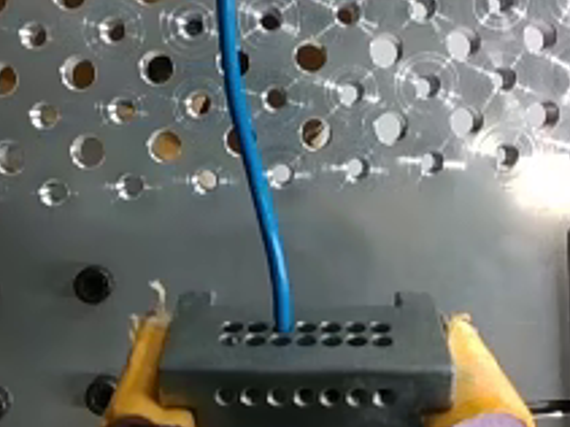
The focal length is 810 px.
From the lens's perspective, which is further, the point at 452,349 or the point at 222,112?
the point at 222,112

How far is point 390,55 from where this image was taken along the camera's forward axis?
0.21 metres

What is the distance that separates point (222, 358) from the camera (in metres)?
0.11

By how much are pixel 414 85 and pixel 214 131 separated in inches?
2.12

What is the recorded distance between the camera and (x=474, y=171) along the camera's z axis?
217 mm

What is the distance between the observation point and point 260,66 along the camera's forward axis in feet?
0.70

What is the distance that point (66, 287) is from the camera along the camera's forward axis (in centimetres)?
21.7

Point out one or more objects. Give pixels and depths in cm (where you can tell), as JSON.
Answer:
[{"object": "blue cable", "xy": [249, 133]}, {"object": "grey connector", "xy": [306, 358], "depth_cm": 11.3}]

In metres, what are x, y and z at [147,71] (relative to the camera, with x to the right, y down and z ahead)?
(-0.036, -0.037, 0.213)

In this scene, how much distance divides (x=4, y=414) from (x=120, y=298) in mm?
44

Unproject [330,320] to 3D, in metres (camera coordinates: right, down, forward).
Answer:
(0.007, 0.016, 0.122)

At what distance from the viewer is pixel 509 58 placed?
0.703 ft

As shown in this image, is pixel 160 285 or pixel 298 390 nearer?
pixel 298 390

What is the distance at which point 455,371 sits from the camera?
118mm

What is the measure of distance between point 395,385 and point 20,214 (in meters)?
0.14

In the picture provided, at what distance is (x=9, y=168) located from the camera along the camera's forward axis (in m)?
0.21
